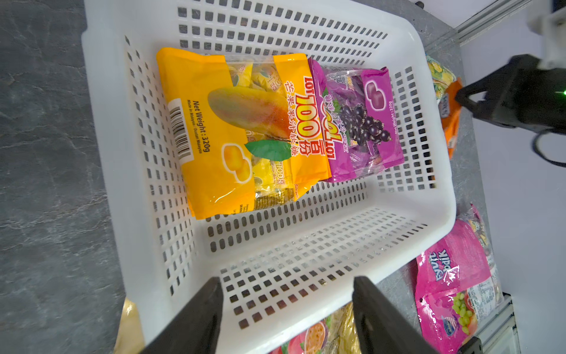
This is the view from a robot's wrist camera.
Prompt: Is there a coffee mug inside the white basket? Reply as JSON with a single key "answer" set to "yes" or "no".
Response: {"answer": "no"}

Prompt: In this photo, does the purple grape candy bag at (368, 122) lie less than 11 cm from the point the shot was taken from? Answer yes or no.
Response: no

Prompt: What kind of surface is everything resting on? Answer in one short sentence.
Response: Everything is resting on a dark grey surface.

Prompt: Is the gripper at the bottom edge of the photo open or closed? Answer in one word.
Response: Open

